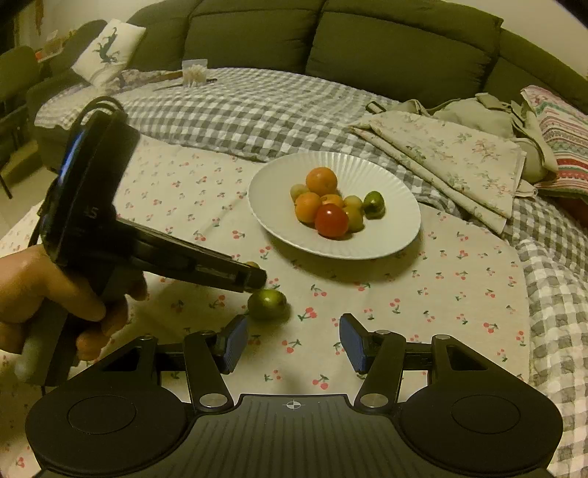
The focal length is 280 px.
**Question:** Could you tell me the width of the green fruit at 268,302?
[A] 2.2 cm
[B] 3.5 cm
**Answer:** [B] 3.5 cm

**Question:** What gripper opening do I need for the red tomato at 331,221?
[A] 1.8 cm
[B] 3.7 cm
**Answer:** [B] 3.7 cm

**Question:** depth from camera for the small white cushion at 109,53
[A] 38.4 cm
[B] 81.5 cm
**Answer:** [B] 81.5 cm

